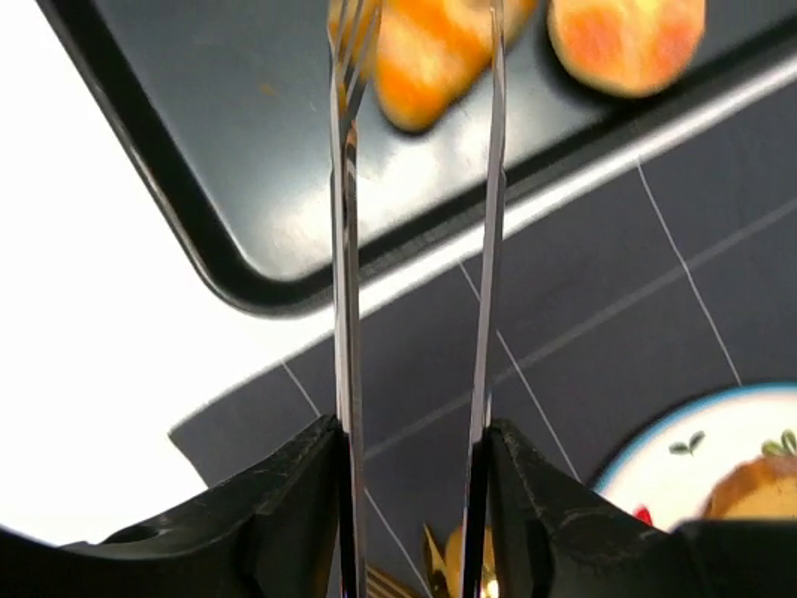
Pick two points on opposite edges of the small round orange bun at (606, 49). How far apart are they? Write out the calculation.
True size ~ 6.0 cm
Opposite edges: (554, 49), (697, 49)
Size in the image = 697 - 554 = 143 px
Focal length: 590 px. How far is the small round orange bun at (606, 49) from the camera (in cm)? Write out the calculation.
Distance = focal length * true size / size in the image = 590 * 6.0 / 143 = 24.8 cm
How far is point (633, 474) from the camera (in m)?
0.297
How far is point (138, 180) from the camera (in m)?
0.275
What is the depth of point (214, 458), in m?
0.296
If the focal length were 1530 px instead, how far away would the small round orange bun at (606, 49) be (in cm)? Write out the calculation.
Distance = focal length * true size / size in the image = 1530 * 6.0 / 143 = 64.2 cm
